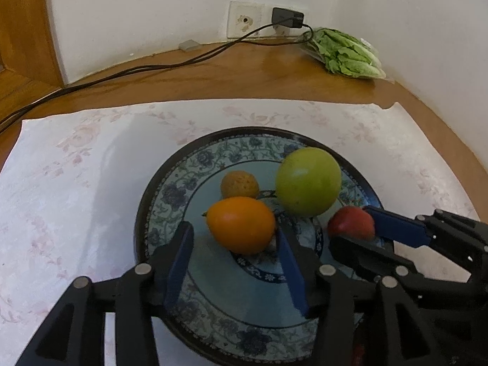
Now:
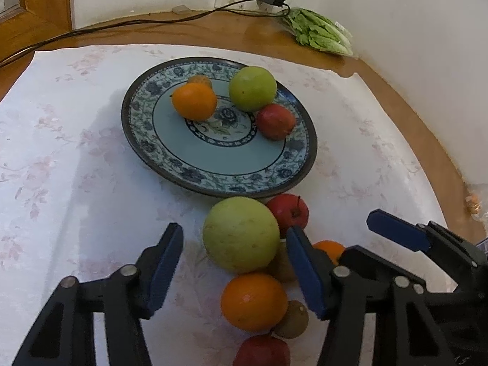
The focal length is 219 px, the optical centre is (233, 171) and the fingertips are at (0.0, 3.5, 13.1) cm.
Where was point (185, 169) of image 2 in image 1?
[243, 333]
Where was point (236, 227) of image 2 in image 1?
out of view
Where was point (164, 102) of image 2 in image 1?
[192, 218]
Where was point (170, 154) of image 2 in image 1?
[219, 313]
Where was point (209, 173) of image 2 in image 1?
[274, 330]
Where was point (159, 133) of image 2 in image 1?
[198, 281]
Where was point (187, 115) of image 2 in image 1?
[234, 248]
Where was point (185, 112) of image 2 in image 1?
[230, 244]
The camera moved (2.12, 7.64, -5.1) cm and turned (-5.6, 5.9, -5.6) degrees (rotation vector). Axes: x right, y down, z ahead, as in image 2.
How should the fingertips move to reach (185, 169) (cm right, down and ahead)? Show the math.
In image 1: (243, 333)
Lens distortion: too large to triangulate
Depth by eye ≈ 14.9 cm
Right of the camera = (x - centre x) × depth / focal length = (185 - 233) × 14.9 / 219 = -3.3 cm
Down from the camera = (y - centre y) × depth / focal length = (169 - 171) × 14.9 / 219 = -0.1 cm
Offset = (right, down, depth) - fingertips = (-3.3, -0.1, 14.9) - (0.0, 3.5, 13.1) = (-3.3, -3.6, 1.8) cm
Between the fingers? no
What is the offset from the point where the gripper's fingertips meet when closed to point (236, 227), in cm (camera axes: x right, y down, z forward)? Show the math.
In image 1: out of view, so can't triangulate
Depth by eye ≈ 10.4 cm
Right of the camera ≈ 0.2 cm
Down from the camera ≈ 2.8 cm
Offset = (right, down, depth) - fingertips = (0.2, 2.8, 10.4) - (0.0, 3.5, 13.1) = (0.2, -0.7, -2.7) cm
Between the fingers? maybe
